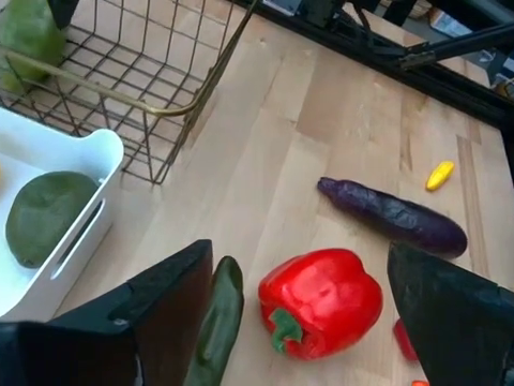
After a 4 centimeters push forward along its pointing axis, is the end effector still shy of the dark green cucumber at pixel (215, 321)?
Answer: yes
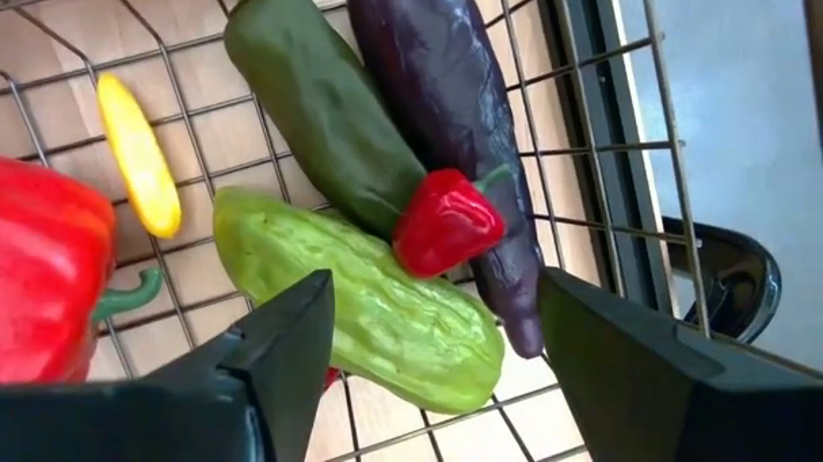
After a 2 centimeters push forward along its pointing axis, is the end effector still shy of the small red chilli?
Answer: yes
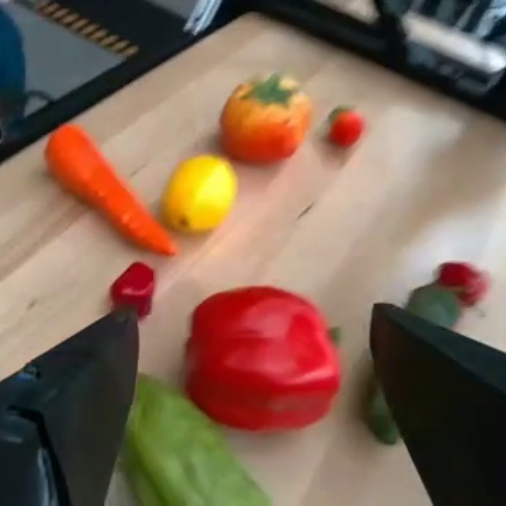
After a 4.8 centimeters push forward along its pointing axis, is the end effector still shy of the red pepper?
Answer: yes
